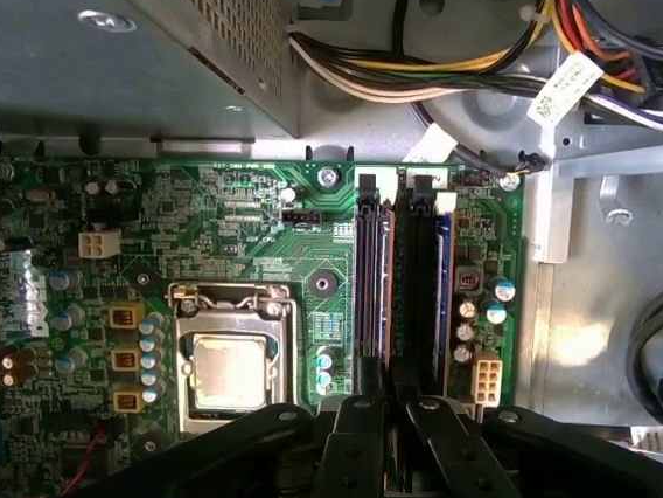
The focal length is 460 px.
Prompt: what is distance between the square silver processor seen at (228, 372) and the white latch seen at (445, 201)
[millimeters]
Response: About 112 millimeters apart.

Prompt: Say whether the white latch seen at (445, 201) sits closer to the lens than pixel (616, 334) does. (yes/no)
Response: Yes.

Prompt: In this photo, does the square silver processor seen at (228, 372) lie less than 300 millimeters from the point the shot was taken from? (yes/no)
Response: Yes.

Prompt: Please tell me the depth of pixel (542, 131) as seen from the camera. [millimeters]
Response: I'd estimate 186 millimeters.

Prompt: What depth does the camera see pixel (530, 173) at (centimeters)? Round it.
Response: It's roughly 18 centimeters from the lens.

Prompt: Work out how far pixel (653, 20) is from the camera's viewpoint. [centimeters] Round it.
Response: I'd say 15 centimeters.

